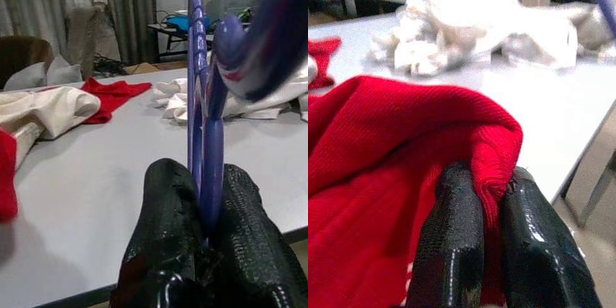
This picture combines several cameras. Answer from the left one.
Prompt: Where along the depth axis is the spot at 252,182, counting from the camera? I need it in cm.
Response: 7.6cm

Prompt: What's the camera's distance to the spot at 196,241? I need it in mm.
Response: 61mm

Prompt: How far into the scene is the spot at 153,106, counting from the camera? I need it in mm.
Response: 600mm

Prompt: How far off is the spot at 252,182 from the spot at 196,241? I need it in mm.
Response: 24mm

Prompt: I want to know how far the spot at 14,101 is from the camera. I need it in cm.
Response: 49.4cm

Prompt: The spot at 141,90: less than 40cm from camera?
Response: no

